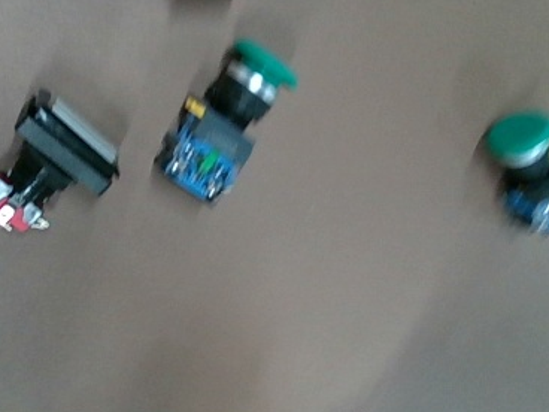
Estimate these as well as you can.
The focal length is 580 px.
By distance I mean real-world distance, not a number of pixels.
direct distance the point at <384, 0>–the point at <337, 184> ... 106 millimetres
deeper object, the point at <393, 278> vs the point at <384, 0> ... The point at <393, 278>
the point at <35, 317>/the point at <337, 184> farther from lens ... The point at <337, 184>
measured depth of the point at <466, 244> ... 411 millimetres
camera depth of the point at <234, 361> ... 361 millimetres
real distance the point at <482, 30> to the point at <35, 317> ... 309 millimetres
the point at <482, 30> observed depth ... 363 millimetres
